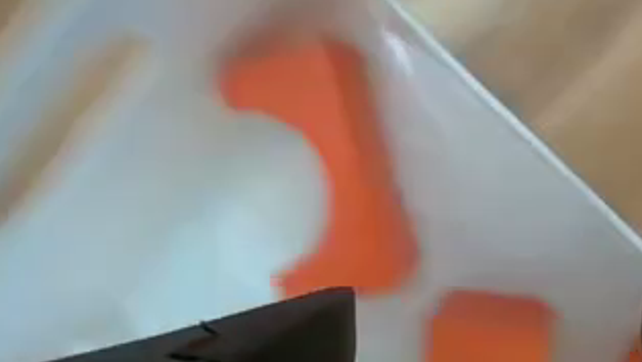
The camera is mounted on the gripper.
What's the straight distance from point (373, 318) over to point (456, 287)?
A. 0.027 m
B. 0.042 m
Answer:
A
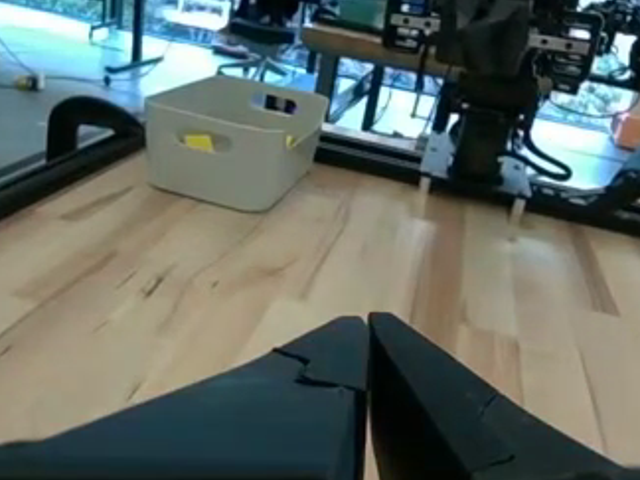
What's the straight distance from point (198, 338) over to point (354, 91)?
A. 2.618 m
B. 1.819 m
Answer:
A
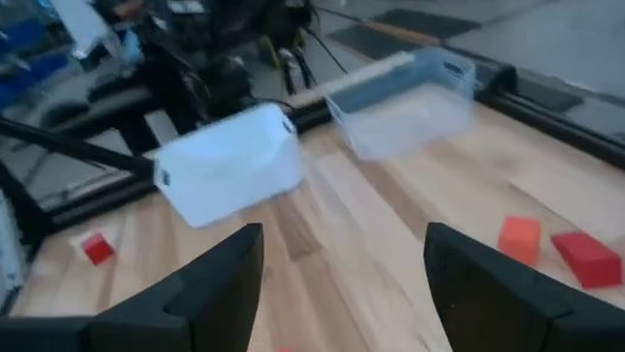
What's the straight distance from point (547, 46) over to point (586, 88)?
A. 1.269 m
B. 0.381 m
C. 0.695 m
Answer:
C
